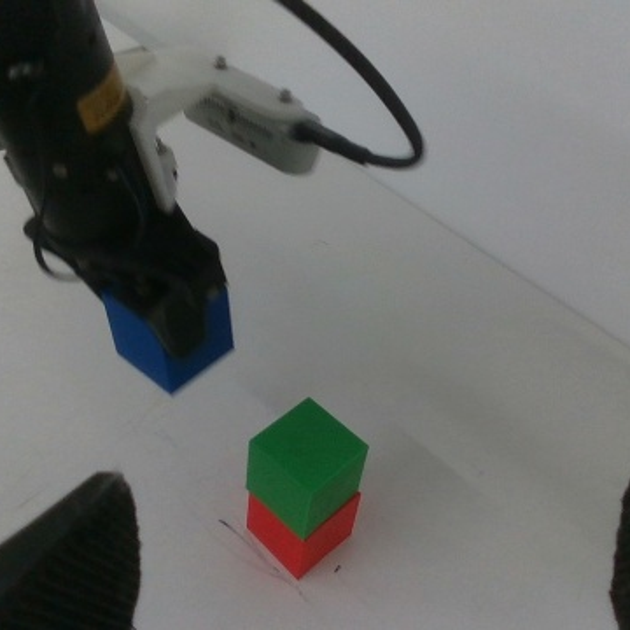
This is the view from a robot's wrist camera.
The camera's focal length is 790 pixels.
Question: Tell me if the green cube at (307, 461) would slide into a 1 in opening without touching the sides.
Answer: no

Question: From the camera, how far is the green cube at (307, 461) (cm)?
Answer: 44.0

